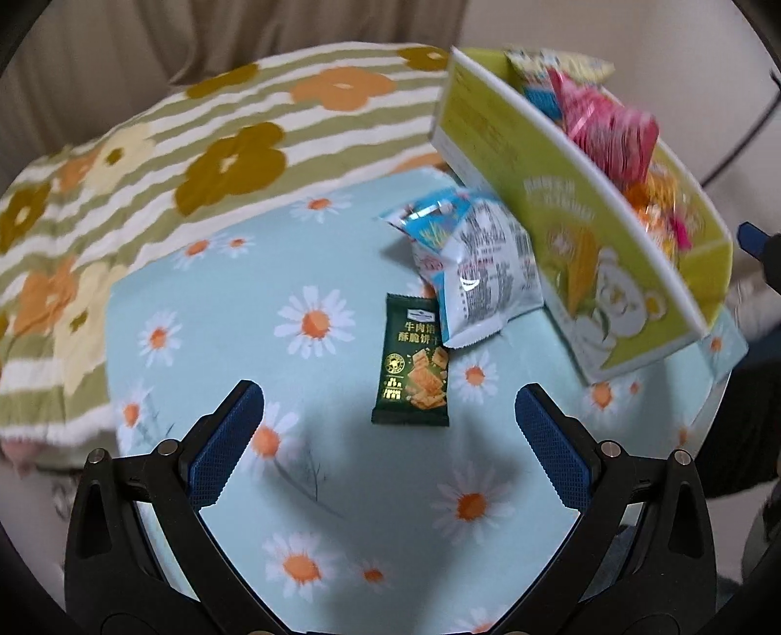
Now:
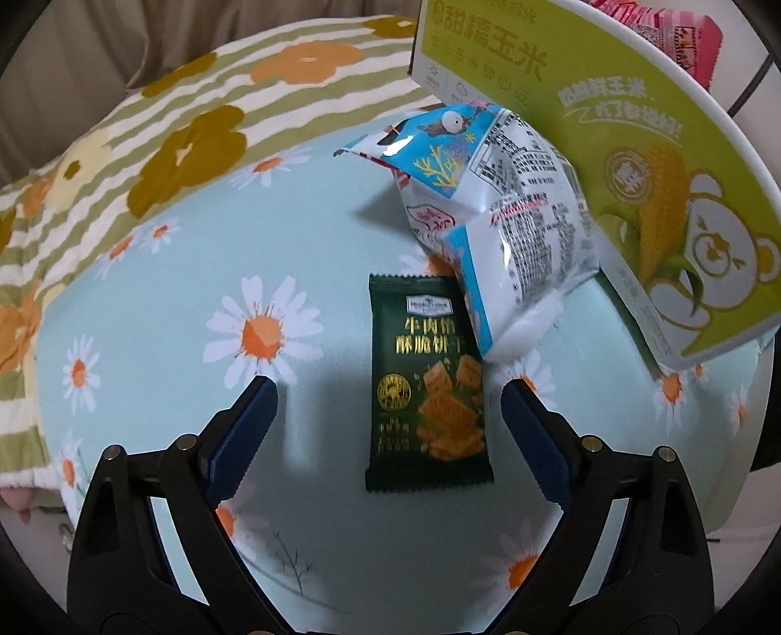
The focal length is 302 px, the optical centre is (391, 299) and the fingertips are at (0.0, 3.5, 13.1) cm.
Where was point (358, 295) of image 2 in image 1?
[378, 305]
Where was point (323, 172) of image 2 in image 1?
[361, 218]
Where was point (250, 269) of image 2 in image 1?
[308, 281]
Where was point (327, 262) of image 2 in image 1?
[360, 282]
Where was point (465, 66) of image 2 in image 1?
[468, 147]
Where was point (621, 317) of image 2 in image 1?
[558, 338]
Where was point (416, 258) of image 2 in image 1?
[417, 285]
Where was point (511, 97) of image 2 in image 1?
[494, 177]
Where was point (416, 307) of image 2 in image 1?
[413, 316]
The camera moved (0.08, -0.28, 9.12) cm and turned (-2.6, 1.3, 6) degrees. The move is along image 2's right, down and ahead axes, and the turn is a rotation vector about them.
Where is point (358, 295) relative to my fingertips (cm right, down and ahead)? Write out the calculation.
Match in image 1: (378, 305)
Lens distortion: too large to triangulate
Depth ≈ 14.3 cm
Right of the camera = (x - centre x) × depth / focal length = (358 - 391) × 14.3 / 302 = -1.6 cm
Down from the camera = (y - centre y) × depth / focal length = (295 - 299) × 14.3 / 302 = -0.2 cm
From the fingertips = (right, down, depth) - fingertips = (-1.6, -0.2, 14.3) - (0.0, 3.5, 13.1) = (-1.6, -3.7, 1.2) cm
Between the fingers? no
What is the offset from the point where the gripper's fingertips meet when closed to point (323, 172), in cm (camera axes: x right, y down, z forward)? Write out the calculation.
Match in image 1: (361, 218)
Lens distortion: too large to triangulate
Depth ≈ 17.6 cm
Right of the camera ≈ -4.3 cm
Down from the camera ≈ -8.1 cm
From the fingertips = (right, down, depth) - fingertips = (-4.3, -8.1, 17.6) - (0.0, 3.5, 13.1) = (-4.3, -11.6, 4.5) cm
Between the fingers? no
